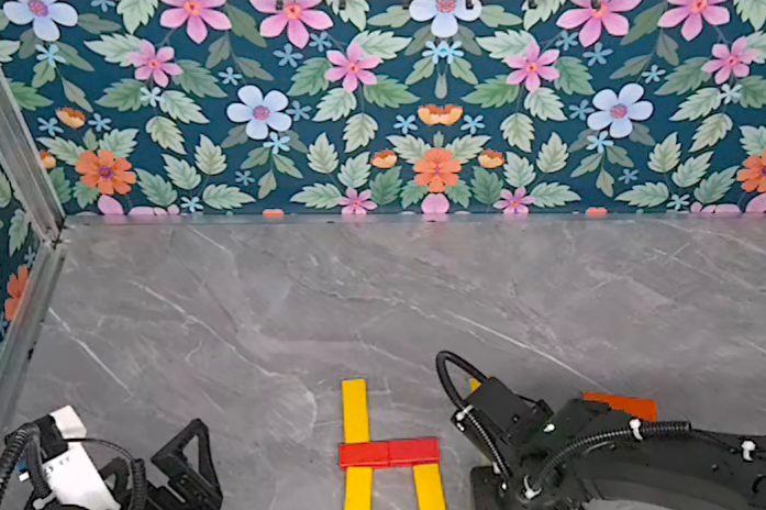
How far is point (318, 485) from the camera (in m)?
0.959
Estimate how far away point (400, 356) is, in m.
1.070
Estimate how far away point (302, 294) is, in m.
1.141
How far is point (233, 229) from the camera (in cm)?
122.4
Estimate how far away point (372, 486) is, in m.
0.944
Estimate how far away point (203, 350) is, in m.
1.082
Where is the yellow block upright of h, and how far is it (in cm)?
(354, 395), 102.1 cm
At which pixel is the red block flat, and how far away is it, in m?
(352, 455), 0.982 m
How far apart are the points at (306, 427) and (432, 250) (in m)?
0.343
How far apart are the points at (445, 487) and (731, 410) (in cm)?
38.2
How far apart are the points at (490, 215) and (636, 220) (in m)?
0.223
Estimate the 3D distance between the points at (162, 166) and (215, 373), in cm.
33.9
